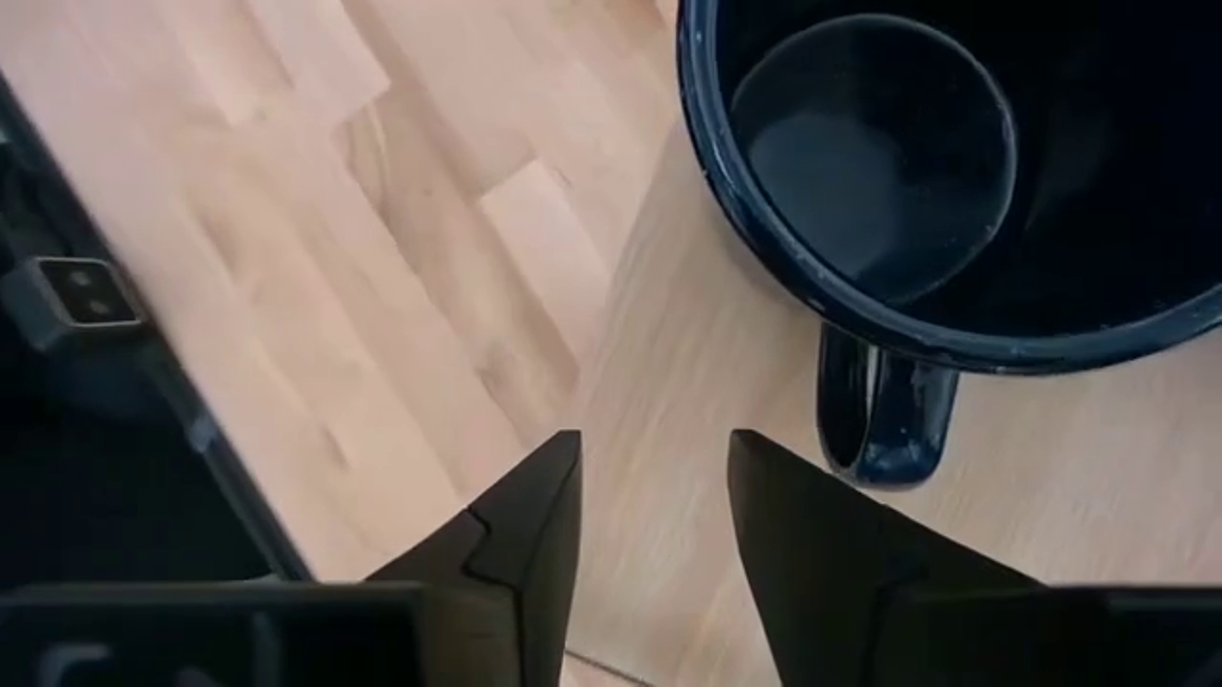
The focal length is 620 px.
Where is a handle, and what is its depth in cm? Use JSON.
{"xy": [884, 436], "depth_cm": 13.8}
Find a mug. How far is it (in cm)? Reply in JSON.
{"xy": [1072, 184], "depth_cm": 14.3}
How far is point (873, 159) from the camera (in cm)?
17.2
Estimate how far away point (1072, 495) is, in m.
0.173
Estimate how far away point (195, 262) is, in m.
0.353
